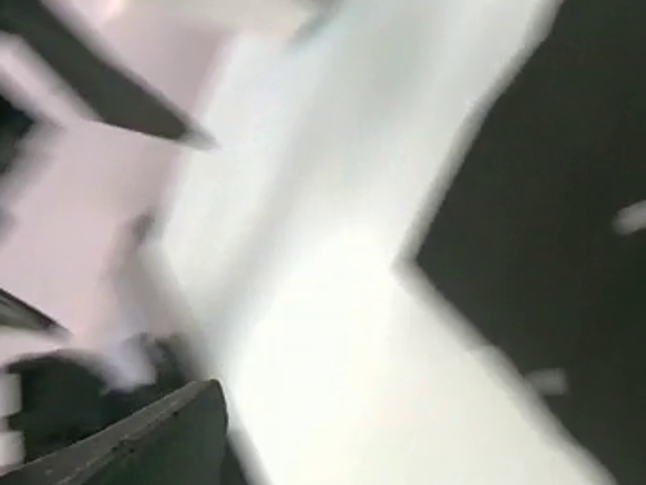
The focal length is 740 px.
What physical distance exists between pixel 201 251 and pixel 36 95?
22.7 centimetres

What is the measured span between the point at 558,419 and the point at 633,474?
4.9 cm

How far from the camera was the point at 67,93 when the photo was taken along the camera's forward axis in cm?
34.4

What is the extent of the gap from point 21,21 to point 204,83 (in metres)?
0.534

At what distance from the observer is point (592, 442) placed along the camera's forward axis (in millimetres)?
322

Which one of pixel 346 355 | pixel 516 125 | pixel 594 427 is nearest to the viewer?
pixel 594 427

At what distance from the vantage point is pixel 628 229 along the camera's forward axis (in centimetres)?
32.0

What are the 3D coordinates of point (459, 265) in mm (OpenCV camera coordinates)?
(77, 12, 414)

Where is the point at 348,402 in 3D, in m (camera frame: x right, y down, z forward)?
(0.017, 0.107, 0.499)

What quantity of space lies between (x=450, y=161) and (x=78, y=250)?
0.575 metres

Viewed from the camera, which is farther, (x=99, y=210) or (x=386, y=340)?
(x=99, y=210)

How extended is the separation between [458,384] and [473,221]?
92 millimetres

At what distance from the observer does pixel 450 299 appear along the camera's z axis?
418mm

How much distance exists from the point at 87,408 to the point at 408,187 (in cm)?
31.5

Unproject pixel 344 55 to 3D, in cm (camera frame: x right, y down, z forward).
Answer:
(1.8, -14.3, 58.5)

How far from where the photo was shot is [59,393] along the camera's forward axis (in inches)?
23.68

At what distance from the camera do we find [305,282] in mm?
574

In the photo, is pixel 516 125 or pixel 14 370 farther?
pixel 14 370

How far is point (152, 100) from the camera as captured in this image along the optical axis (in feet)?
1.038

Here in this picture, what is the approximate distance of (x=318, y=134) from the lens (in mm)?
598

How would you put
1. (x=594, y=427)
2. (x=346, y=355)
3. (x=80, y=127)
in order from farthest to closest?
(x=80, y=127), (x=346, y=355), (x=594, y=427)

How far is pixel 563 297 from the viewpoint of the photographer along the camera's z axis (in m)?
0.346

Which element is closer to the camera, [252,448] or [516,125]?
[516,125]
